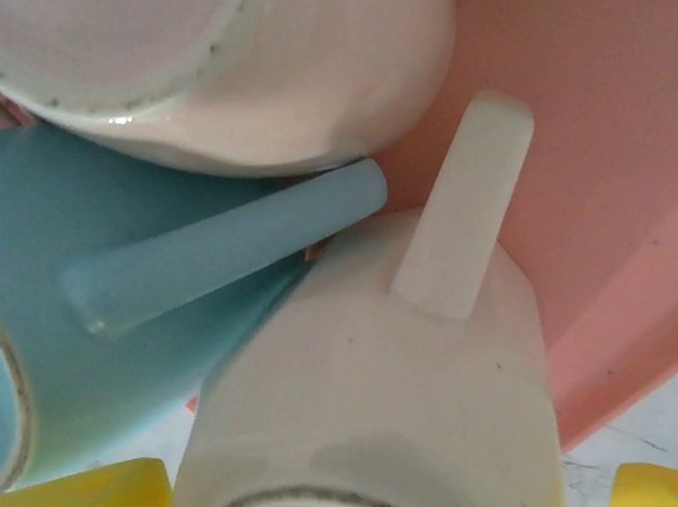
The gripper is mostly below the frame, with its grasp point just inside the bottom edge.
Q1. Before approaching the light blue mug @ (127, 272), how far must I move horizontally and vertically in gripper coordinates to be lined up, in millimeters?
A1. left 46 millimeters / up 39 millimeters

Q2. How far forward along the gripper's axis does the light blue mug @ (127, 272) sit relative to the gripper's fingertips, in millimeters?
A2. approx. 10 millimeters

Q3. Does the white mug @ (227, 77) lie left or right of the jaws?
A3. left

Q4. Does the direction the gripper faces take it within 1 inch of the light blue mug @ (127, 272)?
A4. nope

